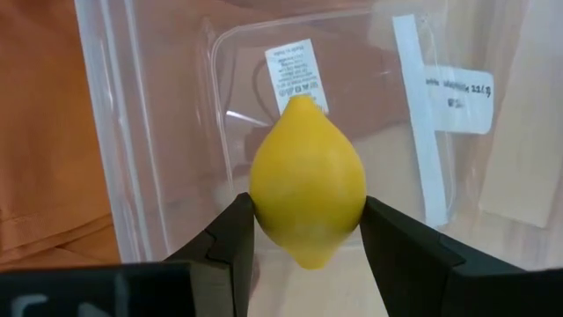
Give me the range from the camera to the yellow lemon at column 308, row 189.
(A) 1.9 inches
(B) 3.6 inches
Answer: (B)
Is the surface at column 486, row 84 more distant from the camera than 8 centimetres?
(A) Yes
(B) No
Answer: (A)
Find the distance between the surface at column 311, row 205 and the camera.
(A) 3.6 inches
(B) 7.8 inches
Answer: (A)
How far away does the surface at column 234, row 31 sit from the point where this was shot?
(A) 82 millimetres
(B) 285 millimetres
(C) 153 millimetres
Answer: (C)
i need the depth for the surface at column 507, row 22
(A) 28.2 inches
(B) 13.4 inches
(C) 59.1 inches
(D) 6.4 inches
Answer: (D)
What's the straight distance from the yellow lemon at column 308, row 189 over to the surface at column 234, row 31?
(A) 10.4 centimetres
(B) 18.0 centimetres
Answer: (A)
